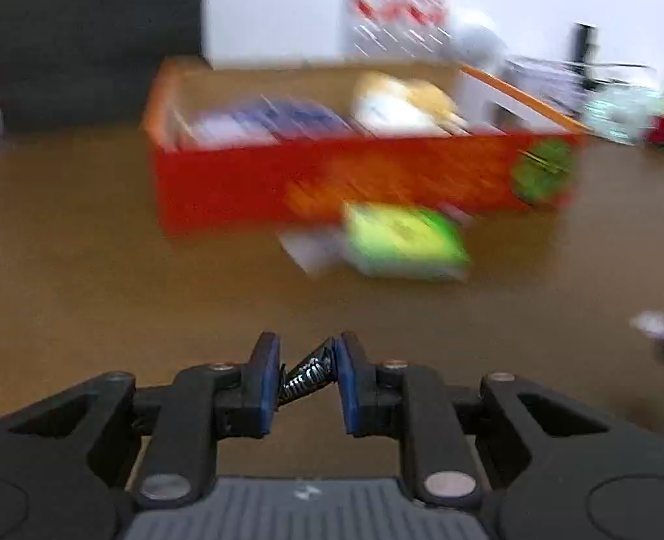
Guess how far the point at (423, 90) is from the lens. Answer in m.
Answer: I'd say 0.455 m.
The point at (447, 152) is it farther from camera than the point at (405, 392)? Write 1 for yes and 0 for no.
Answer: 1
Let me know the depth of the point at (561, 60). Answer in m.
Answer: Maybe 0.657 m.
